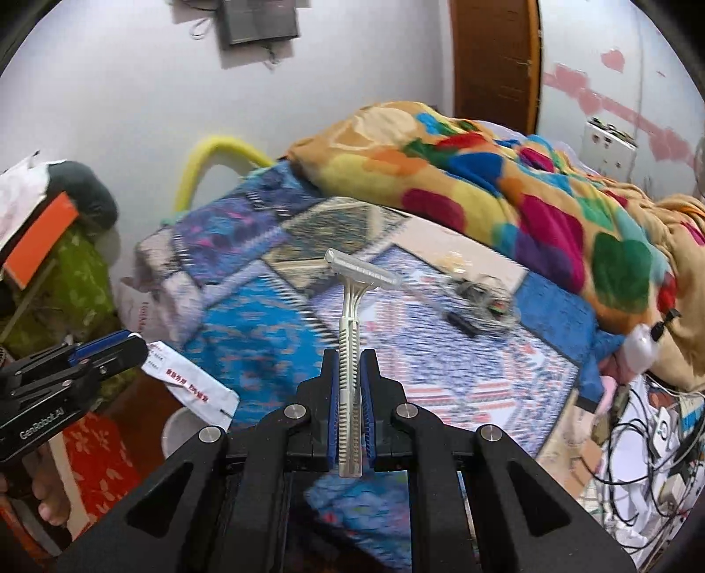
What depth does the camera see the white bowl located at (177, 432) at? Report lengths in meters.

0.523 m.

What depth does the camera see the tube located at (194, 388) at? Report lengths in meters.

0.130 m.

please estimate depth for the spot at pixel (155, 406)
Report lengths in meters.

0.727 m.

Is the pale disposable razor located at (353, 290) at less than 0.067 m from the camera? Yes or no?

No.

